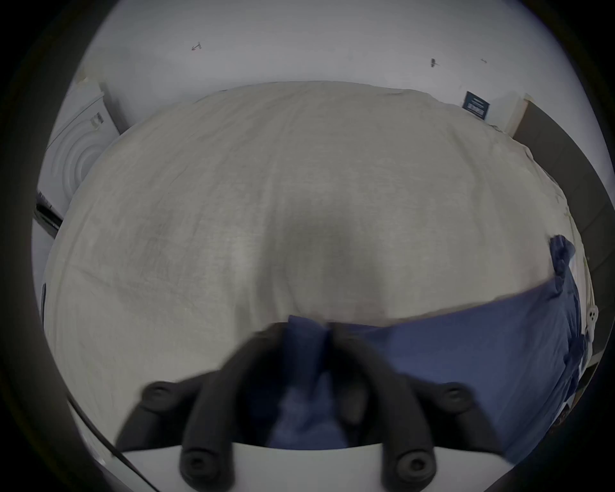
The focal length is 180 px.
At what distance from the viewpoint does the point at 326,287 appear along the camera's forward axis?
0.122 m

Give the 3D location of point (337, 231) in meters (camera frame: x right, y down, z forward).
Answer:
(0.023, -0.012, 0.143)

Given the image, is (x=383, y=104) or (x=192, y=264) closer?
(x=192, y=264)

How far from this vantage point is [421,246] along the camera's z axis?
0.136 meters

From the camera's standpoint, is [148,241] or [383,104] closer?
[148,241]

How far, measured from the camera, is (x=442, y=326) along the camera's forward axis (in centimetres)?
10.4

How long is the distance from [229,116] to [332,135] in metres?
0.233

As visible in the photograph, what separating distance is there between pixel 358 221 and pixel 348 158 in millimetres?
92

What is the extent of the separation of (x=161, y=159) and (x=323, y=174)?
0.943 ft

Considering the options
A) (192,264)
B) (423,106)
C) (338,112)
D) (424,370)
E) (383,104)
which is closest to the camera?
(424,370)

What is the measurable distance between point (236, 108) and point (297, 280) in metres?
0.420

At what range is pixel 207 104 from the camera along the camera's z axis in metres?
0.392

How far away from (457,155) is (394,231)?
0.238m

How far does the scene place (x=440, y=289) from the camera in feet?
0.387

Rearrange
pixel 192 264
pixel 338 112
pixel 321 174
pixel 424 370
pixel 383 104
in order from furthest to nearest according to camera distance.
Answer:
pixel 383 104 → pixel 338 112 → pixel 321 174 → pixel 192 264 → pixel 424 370

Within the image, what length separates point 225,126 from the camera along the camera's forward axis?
0.259 metres

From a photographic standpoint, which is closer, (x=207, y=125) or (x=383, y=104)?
(x=207, y=125)

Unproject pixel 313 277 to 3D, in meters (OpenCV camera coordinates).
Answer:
(0.004, 0.022, 0.126)

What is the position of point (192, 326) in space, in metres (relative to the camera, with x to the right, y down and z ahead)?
(-0.086, 0.059, 0.109)

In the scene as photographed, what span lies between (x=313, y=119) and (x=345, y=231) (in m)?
0.222

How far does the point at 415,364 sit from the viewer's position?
3.72 inches

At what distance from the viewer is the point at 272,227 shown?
14.5 centimetres

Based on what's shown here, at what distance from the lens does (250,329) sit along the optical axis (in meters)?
0.109
